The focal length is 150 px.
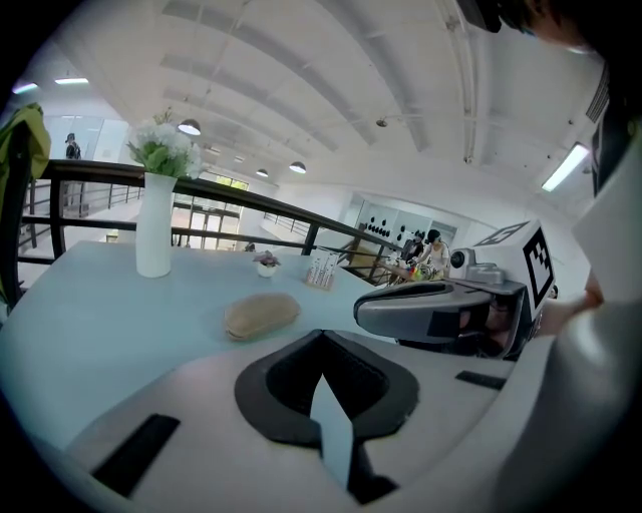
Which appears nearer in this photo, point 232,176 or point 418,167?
point 418,167

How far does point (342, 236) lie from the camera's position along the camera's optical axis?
3813 millimetres

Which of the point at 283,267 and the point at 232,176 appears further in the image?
the point at 232,176

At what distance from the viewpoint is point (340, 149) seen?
4437 millimetres

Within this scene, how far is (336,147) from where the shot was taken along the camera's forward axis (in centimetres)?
432.1

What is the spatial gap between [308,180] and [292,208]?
518.5 centimetres

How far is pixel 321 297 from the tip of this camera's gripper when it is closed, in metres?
0.401

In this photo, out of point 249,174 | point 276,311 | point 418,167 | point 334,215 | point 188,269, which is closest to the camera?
point 276,311

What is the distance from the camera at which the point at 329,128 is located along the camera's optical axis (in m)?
3.502

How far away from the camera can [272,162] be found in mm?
5594

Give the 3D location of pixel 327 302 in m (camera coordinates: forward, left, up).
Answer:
(0.484, -0.020, -0.153)

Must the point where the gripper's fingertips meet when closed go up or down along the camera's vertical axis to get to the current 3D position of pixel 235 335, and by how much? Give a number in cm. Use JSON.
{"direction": "down", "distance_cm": 8.2}

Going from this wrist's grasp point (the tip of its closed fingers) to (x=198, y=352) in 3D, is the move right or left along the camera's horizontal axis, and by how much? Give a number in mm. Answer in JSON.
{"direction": "left", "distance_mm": 203}

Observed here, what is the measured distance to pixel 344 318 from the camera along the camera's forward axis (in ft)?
1.394

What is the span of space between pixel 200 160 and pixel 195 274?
29.7 cm

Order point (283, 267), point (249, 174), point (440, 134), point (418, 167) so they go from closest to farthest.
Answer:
point (283, 267) → point (440, 134) → point (418, 167) → point (249, 174)

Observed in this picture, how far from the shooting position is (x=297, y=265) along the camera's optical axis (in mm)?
726

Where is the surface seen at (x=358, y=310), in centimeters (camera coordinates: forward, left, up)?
(11.4, -2.9, -4.3)

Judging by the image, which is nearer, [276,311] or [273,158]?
[276,311]

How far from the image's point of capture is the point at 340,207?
4.650 metres

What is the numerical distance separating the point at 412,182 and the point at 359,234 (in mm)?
3003

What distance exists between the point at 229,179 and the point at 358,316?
282.31 inches

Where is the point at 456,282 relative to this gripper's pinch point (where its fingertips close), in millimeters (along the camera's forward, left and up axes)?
(8, -125, 27)

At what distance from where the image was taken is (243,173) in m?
5.525

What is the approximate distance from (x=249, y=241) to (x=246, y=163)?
643.4 centimetres

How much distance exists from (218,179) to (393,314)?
23.603 ft

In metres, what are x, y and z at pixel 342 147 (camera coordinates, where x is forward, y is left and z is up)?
(4.291, -0.684, 3.529)
